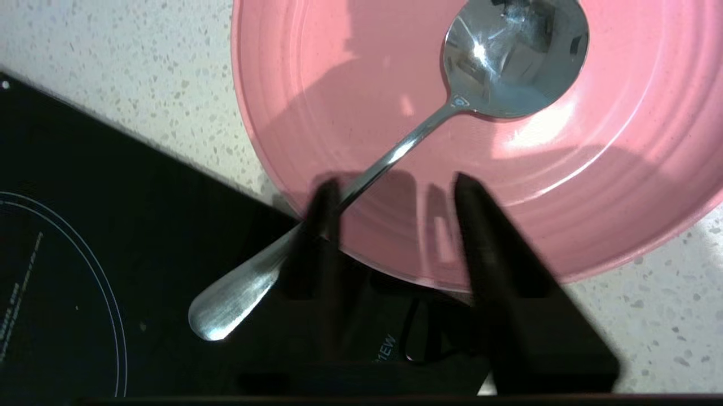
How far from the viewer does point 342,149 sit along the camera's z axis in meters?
0.163

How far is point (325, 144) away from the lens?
16.2 centimetres

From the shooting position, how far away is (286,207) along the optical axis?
0.577 ft

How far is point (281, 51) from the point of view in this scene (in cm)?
15.7

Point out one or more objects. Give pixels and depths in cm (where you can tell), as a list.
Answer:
- black cooktop (85, 225)
- pink dish (621, 170): 13.7 cm

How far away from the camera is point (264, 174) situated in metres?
0.181

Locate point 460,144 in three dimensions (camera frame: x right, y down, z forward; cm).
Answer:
(4.2, -2.7, 15.6)

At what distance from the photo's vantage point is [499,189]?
15.4 cm

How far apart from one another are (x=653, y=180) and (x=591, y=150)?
0.90 inches

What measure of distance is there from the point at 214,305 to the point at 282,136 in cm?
7.7

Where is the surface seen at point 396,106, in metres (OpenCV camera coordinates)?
(0.015, -0.045, 0.161)

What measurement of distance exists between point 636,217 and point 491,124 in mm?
62

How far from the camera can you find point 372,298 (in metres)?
0.170

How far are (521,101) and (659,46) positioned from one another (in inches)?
2.07

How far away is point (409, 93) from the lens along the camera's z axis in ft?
0.525
